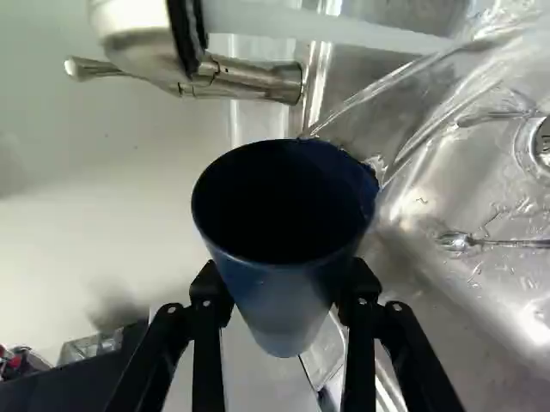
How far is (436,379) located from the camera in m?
0.08

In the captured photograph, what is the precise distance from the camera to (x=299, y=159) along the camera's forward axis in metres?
0.12

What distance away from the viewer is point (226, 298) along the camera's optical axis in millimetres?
134

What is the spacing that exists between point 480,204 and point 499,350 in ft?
0.67

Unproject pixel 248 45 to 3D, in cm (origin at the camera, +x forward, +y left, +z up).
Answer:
(32.4, 5.4, 26.9)

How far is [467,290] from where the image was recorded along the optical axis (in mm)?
320

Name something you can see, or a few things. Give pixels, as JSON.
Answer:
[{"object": "cup", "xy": [277, 330]}]

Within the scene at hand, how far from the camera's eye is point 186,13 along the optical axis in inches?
2.79

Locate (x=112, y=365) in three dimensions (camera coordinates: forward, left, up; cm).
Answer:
(41.4, 35.2, -31.0)

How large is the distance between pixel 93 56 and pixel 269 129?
0.914 ft

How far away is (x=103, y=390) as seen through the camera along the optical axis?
385mm

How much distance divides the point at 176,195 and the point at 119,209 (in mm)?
111

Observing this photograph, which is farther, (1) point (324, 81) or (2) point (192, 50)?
(1) point (324, 81)

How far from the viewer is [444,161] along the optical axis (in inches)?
13.13

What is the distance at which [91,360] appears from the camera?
409 millimetres

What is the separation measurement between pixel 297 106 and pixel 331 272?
0.991ft

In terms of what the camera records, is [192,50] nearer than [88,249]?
Yes

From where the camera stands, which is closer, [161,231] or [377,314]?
[377,314]
